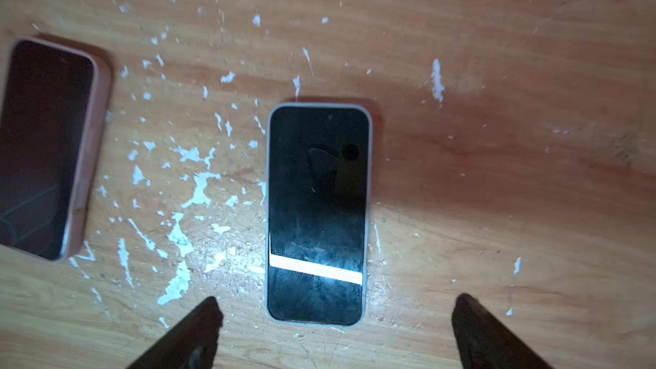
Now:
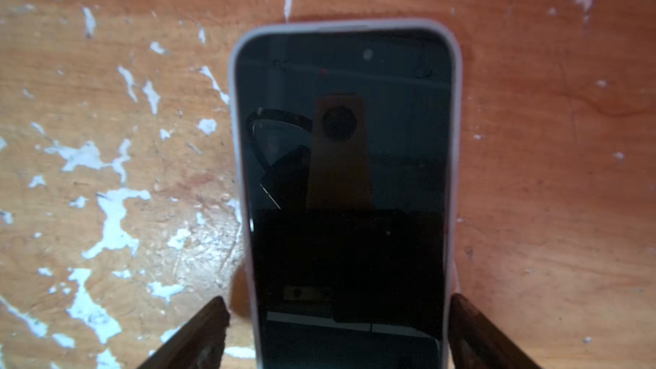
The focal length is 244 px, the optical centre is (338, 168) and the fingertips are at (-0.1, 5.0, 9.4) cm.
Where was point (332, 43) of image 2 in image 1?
[316, 110]
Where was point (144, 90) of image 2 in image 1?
[225, 125]
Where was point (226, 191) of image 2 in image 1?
[258, 177]
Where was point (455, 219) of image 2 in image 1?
[374, 203]
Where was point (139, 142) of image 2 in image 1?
[219, 149]
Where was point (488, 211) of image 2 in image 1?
[394, 199]
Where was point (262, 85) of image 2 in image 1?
[282, 127]
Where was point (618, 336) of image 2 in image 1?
[470, 280]
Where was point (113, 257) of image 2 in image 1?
[196, 208]
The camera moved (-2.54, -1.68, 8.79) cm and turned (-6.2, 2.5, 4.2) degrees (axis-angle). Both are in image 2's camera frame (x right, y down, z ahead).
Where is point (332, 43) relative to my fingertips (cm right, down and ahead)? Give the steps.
In image 1: (316, 110)
Lens distortion: small
With the camera's turn undone = (316, 110) rotated by (6.2, -2.5, -4.2) degrees = (299, 83)
Shift in y = 83 − 43 = 40 px
Pixels from centre = 83 − 168 = -85 px
Depth = (focal length × move down − pixels from centre × move ahead) / shift = (244 × (-1.68) − (-85) × 8.79) / 40 = (-409.92 − (-747.15)) / 40 = 337.23 / 40 = 8.4 cm
Right of the camera ≈ -0.2 cm
Down from the camera ≈ -4.0 cm
Offset = (right, down, depth) − fingertips = (-0.2, -4.0, 8.4) − (-0.1, 5.0, 9.4) = (-0.1, -9.0, -1.0) cm
Is that point where the fingertips would close? no
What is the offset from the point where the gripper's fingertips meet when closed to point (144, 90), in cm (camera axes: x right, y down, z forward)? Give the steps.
In image 1: (225, 125)
Lens distortion: small
With the camera's turn undone = (225, 125) rotated by (6.2, -2.5, -4.2) degrees = (205, 105)
Shift in x = 205 − 144 = 61 px
Pixels from centre = 205 − 338 = -133 px
Depth = (focal length × move right − pixels from centre × move ahead) / shift = (244 × (-2.54) − (-133) × 8.79) / 61 = (-619.76 − (-1169.07)) / 61 = 549.31 / 61 = 9.0 cm
Right of the camera ≈ -7.2 cm
Down from the camera ≈ -2.7 cm
Offset = (right, down, depth) − fingertips = (-7.2, -2.7, 9.0) − (-0.1, 5.0, 9.4) = (-7.1, -7.7, -0.4) cm
Is that point where the fingertips would close? no
